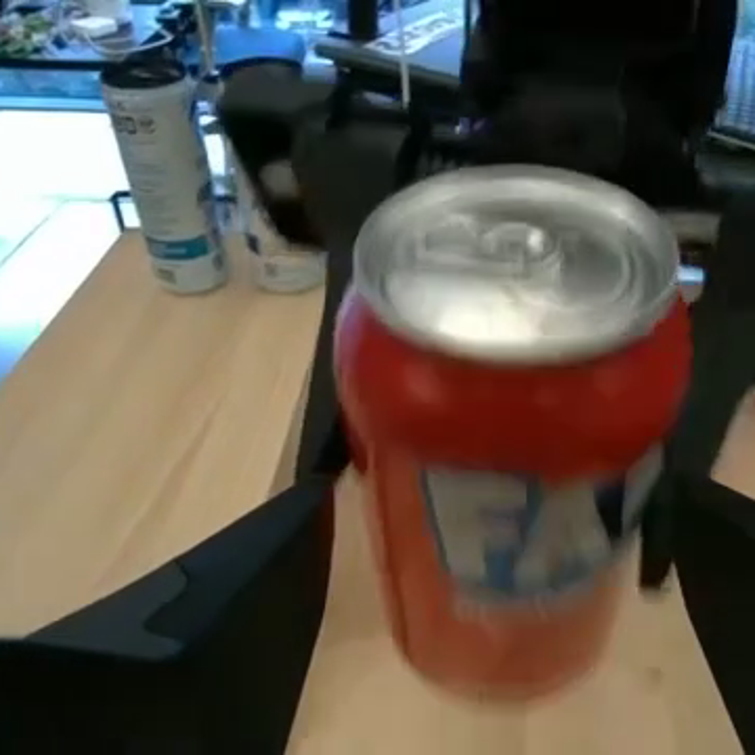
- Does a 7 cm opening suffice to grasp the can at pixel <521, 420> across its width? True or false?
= true
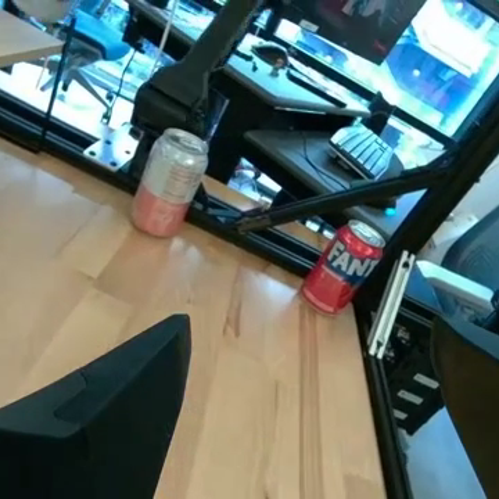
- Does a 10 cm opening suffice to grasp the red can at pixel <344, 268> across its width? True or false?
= true
